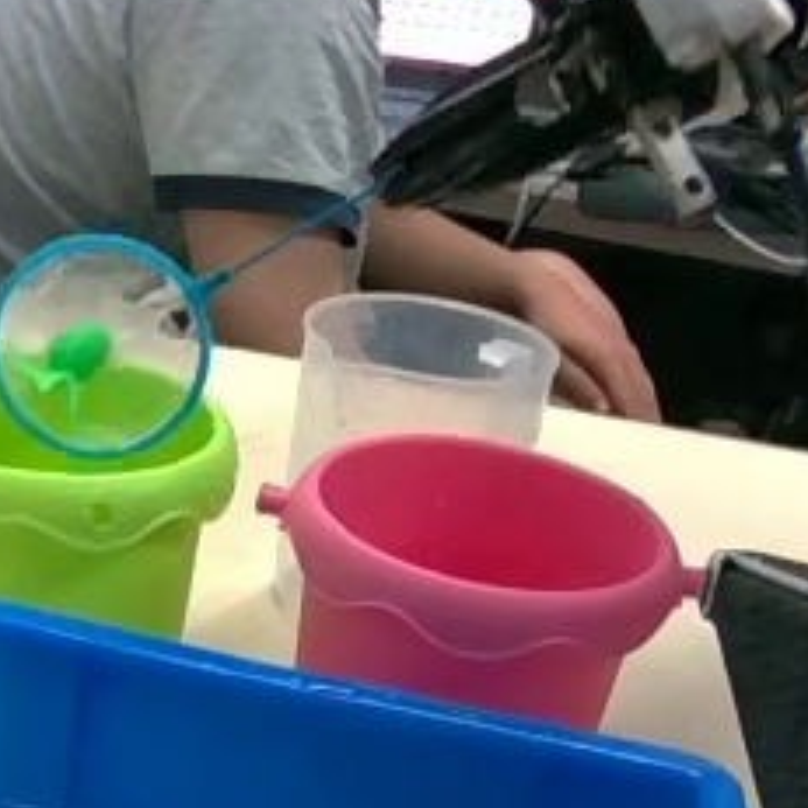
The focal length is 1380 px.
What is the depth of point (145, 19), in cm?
87.1
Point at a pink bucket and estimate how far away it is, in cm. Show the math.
Pixel: (449, 613)
Endpoints: (284, 530), (671, 615)
Span in the image = √((671 - 284)² + (615 - 530)²) = 396 px
Physical span ≈ 11.4 cm
Depth = focal length · physical span / span in the image = 1380 · 11.4 / 396 = 39.7 cm
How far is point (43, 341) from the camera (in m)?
0.466
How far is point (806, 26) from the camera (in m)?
0.407
